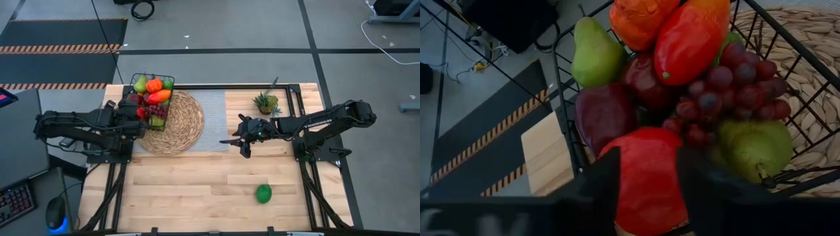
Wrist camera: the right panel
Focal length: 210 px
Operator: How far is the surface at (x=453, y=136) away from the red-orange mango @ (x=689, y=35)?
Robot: 270 centimeters
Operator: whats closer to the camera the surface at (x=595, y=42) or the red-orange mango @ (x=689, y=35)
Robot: The red-orange mango @ (x=689, y=35)
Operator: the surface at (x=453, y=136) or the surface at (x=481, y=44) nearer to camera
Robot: The surface at (x=453, y=136)
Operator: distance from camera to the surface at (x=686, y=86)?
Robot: 21 centimeters
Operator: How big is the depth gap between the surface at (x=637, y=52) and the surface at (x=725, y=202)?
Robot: 17 centimeters
